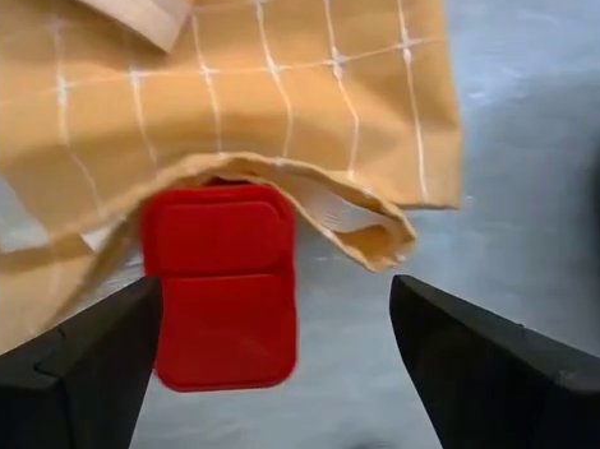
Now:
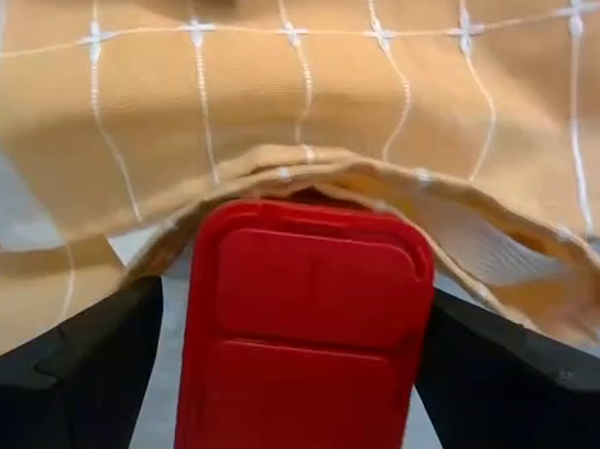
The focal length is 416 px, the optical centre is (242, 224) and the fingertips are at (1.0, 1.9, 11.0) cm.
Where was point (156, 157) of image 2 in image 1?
[114, 170]
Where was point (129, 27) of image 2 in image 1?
[86, 77]
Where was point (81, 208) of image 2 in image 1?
[60, 213]
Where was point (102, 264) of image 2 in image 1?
[79, 255]
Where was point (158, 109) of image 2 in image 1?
[112, 138]
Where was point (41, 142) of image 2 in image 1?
[28, 167]
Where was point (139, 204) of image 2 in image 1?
[103, 207]
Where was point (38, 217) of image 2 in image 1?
[29, 223]
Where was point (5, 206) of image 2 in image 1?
[3, 217]
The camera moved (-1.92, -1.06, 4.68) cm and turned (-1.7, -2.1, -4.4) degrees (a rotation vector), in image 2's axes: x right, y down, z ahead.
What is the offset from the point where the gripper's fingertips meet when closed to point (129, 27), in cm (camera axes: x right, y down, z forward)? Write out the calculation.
In image 1: (86, 77)
Lens distortion: small
Corrected for the turn = (86, 77) rotated by (1.7, 2.1, 4.4) degrees = (114, 54)
Disparity in y = 54 − 27 = 27 px
Pixels from centre = 54 − 224 = -170 px
Depth = (focal length × move down − pixels from centre × move ahead) ÷ disparity = (416 × (-1.06) − (-170) × 4.68) ÷ 27 = (-440.96 − (-795.6)) ÷ 27 = 354.64 ÷ 27 = 13.1 cm
Right of the camera = (x − centre x) × depth ÷ focal length = (129 − 242) × 13.1 ÷ 416 = -3.6 cm
Down from the camera = (y − centre y) × depth ÷ focal length = (27 − 224) × 13.1 ÷ 416 = -6.2 cm
From the fingertips = (right, down, depth) − fingertips = (-3.6, -6.2, 13.1) − (1.0, 1.9, 11.0) = (-4.6, -8.1, 2.1) cm
Between the fingers? no
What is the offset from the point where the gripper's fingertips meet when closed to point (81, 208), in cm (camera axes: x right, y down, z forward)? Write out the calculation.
In image 1: (60, 213)
Lens distortion: small
Corrected for the turn = (60, 213) rotated by (1.7, 2.1, 4.4) degrees = (79, 188)
Disparity in y = 188 − 208 = -20 px
Pixels from centre = 188 − 224 = -36 px
Depth = (focal length × move down − pixels from centre × move ahead) ÷ disparity = (416 × (-1.06) − (-36) × 4.68) ÷ (-20) = (-440.96 − (-168.48)) ÷ (-20) = -272.48 ÷ (-20) = 13.6 cm
Right of the camera = (x − centre x) × depth ÷ focal length = (81 − 242) × 13.6 ÷ 416 = -5.3 cm
Down from the camera = (y − centre y) × depth ÷ focal length = (208 − 224) × 13.6 ÷ 416 = -0.5 cm
From the fingertips = (right, down, depth) − fingertips = (-5.3, -0.5, 13.6) − (1.0, 1.9, 11.0) = (-6.3, -2.4, 2.6) cm
Between the fingers? no
